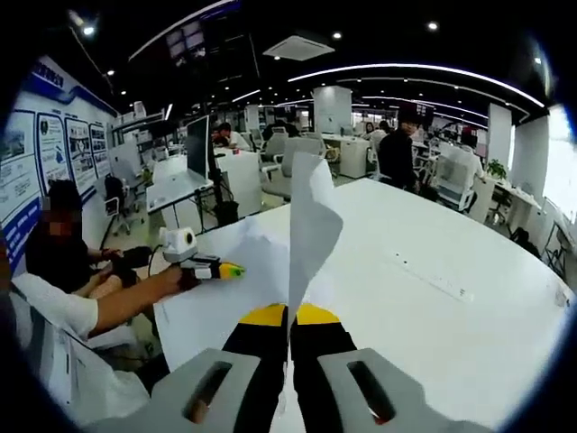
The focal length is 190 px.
Next, the distance between the monitor seen at 198,144 and the table seen at 433,298. Use inches. ~34.8 in
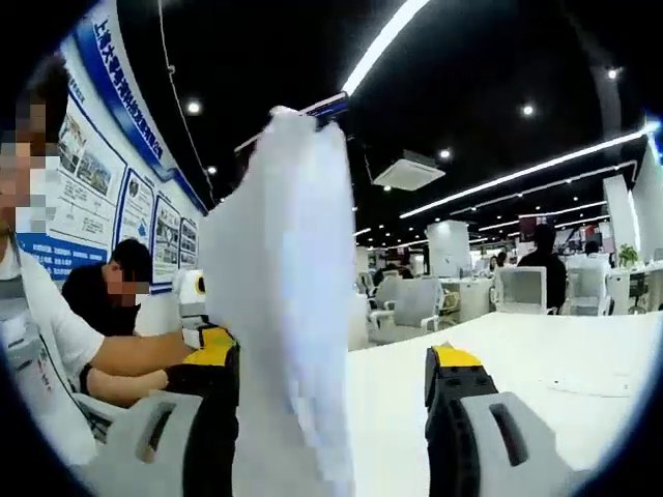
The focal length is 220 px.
Next, the distance between the point at 468,154 and the point at 406,86. Use inches. ~74.3 in
